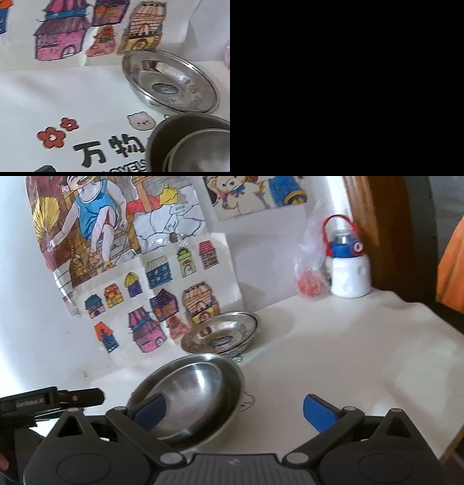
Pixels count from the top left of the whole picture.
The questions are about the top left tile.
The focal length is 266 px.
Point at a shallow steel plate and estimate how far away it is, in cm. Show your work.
Position in the image: (170, 82)
Endpoints: (121, 64), (219, 99)
Size in pixels = sqrt((219 - 121)^2 + (99 - 64)^2) = 104 px
Actual size: about 16.7 cm
Distance from the camera = focal length * actual size / size in pixels = 266 * 16.7 / 104 = 42.7 cm
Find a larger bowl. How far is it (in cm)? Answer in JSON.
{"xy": [158, 154], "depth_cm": 23.7}
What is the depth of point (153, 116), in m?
0.380
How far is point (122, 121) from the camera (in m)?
0.350
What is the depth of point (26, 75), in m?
0.345
